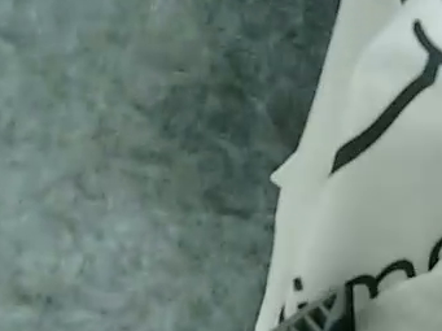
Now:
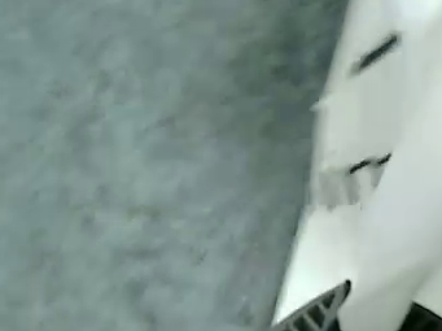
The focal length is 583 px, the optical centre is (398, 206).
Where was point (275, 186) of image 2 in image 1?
[216, 268]
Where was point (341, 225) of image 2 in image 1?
hidden
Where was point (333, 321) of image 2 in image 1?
on the gripper
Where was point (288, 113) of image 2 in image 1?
[234, 176]
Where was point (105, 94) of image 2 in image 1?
out of view
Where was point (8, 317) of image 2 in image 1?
out of view
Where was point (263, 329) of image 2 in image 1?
out of view
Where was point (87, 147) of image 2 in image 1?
out of view
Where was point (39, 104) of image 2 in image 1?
out of view
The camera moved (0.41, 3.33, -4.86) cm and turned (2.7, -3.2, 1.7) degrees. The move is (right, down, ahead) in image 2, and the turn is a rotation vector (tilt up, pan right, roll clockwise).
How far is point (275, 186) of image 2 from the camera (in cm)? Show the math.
Same point in image 1: (216, 268)
Lens distortion: small
With the camera's turn undone = (216, 268) rotated by (-2.7, 3.2, -1.7) degrees = (252, 300)
Disparity in y = 300 − 186 = 114 px
Pixels from centre = 300 − 206 = 94 px
Depth = (focal length × move down − pixels from centre × move ahead) ÷ disparity = (583 × 3.33 − 94 × (-4.86)) ÷ 114 = (1941.39 − (-456.84)) ÷ 114 = 2398.23 ÷ 114 = 21.0 cm
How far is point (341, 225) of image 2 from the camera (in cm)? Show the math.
Same point in image 1: hidden, so can't triangulate
Depth by eye ≈ 20.6 cm
